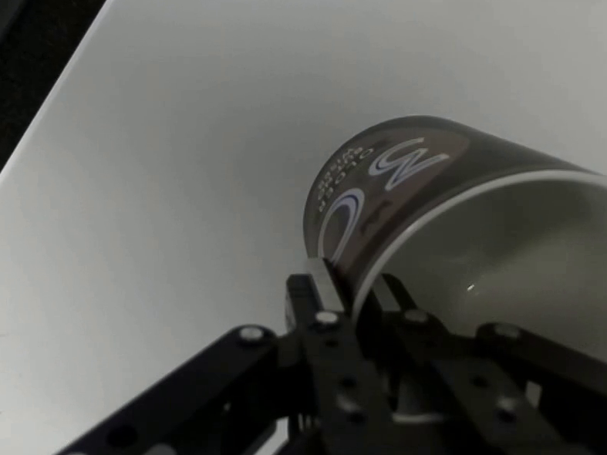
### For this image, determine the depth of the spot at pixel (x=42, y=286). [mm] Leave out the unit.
314

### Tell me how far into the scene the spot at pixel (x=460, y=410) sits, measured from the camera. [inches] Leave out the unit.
3.7

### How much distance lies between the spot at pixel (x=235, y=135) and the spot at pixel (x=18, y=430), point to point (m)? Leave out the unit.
0.253

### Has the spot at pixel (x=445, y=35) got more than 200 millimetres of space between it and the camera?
yes

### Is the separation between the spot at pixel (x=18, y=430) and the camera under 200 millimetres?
no

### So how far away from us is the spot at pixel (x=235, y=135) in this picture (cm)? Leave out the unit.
31.4

